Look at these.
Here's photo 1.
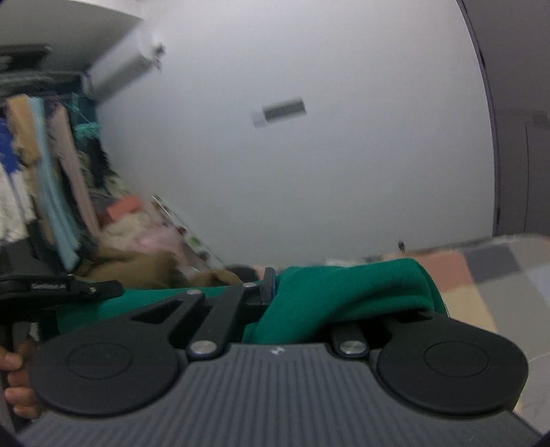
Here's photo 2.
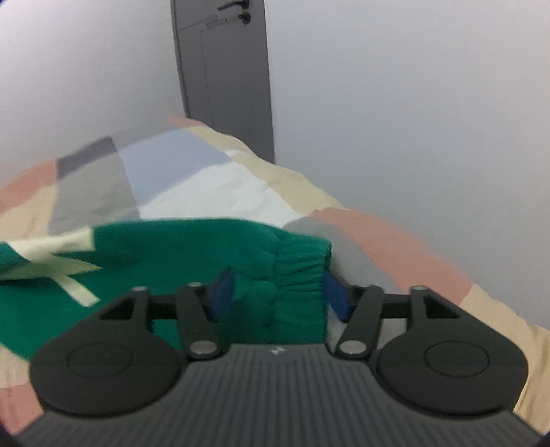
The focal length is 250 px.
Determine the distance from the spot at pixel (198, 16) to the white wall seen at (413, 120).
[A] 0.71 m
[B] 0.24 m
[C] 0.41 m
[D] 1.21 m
[D]

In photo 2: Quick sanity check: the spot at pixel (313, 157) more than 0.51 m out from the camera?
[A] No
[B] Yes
[B]

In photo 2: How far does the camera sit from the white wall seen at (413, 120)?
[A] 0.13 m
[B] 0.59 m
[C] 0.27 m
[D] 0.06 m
[B]

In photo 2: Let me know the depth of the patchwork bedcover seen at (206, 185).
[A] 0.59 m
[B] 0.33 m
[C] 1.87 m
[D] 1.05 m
[B]

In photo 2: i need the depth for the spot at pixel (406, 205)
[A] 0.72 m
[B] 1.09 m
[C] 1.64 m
[A]

